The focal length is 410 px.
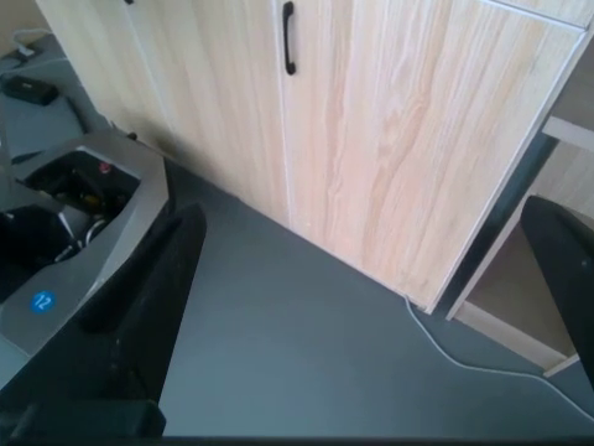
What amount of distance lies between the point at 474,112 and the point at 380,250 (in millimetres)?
439

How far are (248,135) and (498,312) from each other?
2.383 feet

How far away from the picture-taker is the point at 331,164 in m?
0.836

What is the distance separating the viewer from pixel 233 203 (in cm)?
129.7

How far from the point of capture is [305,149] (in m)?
0.849

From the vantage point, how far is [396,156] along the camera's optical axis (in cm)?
71.9

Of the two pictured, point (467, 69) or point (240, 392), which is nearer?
point (467, 69)

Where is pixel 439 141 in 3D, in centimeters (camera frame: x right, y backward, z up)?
(23.3, -64.5, 13.1)

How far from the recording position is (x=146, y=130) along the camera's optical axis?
4.065ft

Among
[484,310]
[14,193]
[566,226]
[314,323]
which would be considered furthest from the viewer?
[314,323]

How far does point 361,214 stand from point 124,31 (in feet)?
2.227

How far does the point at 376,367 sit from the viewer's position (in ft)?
3.286

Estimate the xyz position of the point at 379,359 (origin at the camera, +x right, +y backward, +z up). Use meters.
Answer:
(0.212, -1.012, -0.346)

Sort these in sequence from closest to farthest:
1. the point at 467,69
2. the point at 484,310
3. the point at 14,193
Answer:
the point at 467,69
the point at 14,193
the point at 484,310

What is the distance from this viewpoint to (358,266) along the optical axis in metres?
1.058

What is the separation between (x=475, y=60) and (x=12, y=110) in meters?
1.574

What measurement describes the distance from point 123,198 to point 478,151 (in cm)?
86.5

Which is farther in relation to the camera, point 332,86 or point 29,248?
point 29,248

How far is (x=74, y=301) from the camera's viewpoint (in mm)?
883

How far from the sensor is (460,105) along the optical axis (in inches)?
22.87

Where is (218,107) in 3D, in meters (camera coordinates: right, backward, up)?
(-0.171, -0.932, 0.258)

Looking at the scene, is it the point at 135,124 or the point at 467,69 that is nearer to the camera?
the point at 467,69

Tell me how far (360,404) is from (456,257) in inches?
16.65
